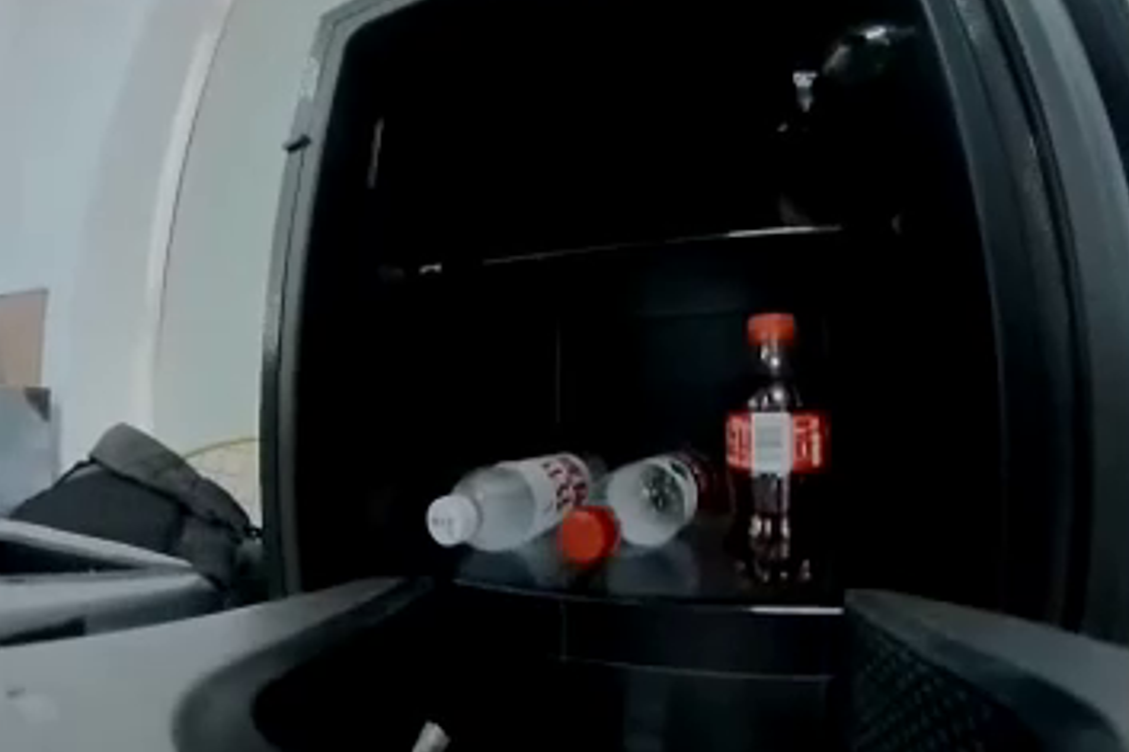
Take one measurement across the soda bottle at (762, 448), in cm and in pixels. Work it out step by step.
Real size ≈ 5.7 cm
Endpoints: (727, 448), (826, 448)
Size in the image = 826 - 727 = 99 px
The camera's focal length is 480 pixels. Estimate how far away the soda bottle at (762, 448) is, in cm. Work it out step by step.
Depth = focal length × real size / size in the image = 480 × 5.7 / 99 = 27.6 cm
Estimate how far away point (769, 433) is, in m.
0.264
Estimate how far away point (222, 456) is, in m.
0.656
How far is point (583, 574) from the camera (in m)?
0.283
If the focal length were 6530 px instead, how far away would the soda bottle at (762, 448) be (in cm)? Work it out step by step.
Depth = focal length × real size / size in the image = 6530 × 5.7 / 99 = 376.0 cm
